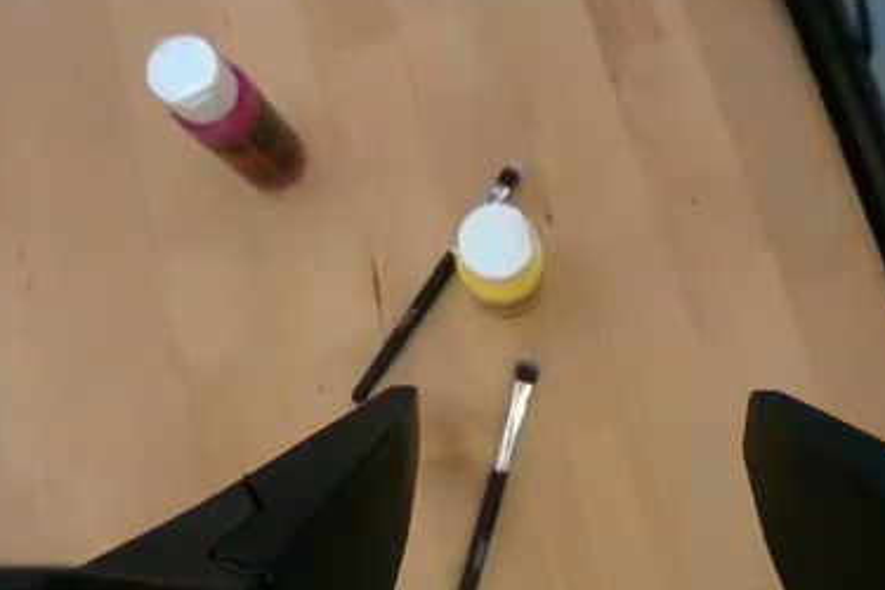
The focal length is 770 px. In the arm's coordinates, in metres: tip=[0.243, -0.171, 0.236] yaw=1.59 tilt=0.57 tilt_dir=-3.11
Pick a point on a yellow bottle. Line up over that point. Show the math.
Yellow bottle: at (499, 256)
Going straight down, the gripper lands at: (540, 449)
Offset right in the image ≈ -0.016 m
Offset up in the image ≈ 0.063 m
Image right, in the arm's axes = (cos(yaw), sin(yaw)) = (cos(1.59), sin(1.59)) = (-0.019, 1.000)
Image up, in the arm's axes = (-sin(yaw), cos(yaw)) = (-1.000, -0.019)
Move = offset right * image right + offset up * image up = -0.016 * (-0.019, 1.000) + 0.063 * (-1.000, -0.019) = (-0.063, -0.017) m
Target = tip + move = (0.243, -0.171) + (-0.063, -0.017) = (0.180, -0.188) m
Length of the move = sqrt((-0.063)^2 + (-0.017)^2) = 0.065 m
Lined up before moving (within 0.02 m)? 0.065 >= 0.02, so no
